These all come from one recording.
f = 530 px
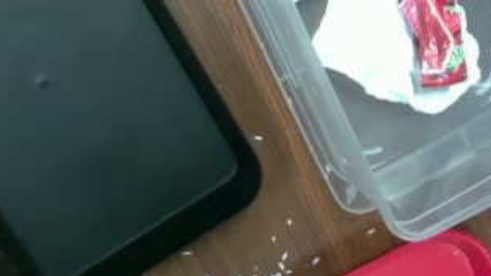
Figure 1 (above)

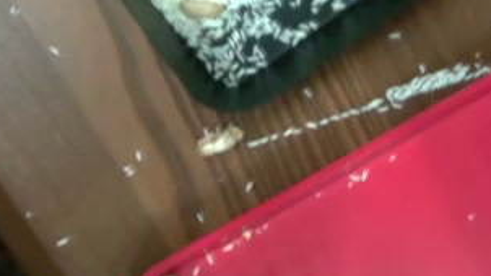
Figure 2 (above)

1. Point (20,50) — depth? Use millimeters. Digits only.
297
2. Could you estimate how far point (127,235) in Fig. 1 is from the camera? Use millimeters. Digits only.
375
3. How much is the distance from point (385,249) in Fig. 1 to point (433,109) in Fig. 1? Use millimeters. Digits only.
116
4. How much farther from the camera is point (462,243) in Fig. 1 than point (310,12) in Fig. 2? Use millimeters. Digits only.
127
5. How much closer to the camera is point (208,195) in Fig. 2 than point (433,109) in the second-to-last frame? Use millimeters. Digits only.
62
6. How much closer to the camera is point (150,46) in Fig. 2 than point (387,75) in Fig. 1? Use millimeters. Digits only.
71
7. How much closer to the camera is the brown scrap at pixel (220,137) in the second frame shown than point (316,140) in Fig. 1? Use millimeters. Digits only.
79
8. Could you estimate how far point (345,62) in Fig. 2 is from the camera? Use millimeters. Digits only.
302
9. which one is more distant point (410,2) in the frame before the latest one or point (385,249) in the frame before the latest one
point (385,249) in the frame before the latest one
